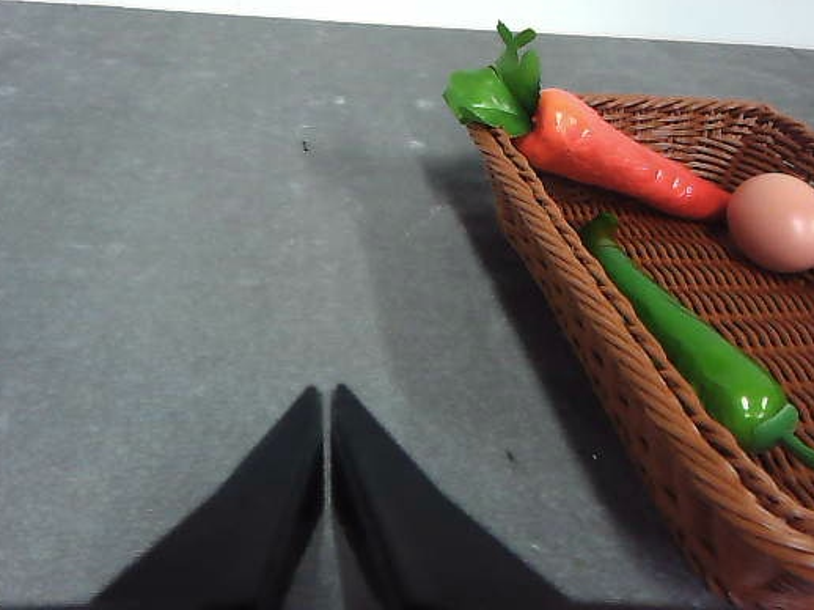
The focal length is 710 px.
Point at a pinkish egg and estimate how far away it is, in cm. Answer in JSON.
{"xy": [775, 208], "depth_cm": 35.2}
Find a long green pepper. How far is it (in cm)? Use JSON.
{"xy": [740, 393], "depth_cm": 24.9}
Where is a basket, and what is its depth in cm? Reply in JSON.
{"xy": [740, 511], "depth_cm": 18.2}
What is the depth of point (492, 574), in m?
0.070
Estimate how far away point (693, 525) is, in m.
0.223
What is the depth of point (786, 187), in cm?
35.8
